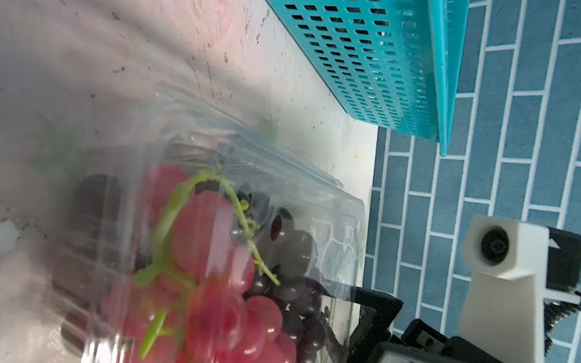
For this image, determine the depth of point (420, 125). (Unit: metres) approximately 0.324 m
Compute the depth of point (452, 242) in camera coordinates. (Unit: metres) approximately 0.597 m
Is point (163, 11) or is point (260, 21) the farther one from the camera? point (260, 21)
